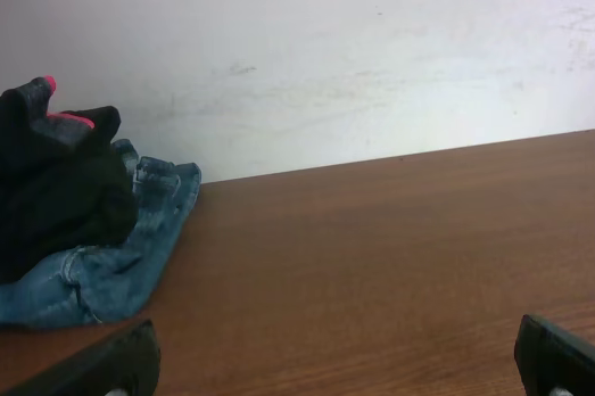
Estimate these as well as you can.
[request] What's the remaining forward stroke to the jeans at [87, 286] in centimetres? No need to be exact.
[reply] 19 cm
[request] Should the end effector go left or right so it's aligned with the jeans?
[reply] left
[request] What distance along the pointing axis separates the jaws from the black fabric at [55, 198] in centimetres? No need to be exact.
[reply] 24 cm
[request] Side offset from my fingertips to the black fabric in centimetres? No need to be exact.
[reply] left 27 cm
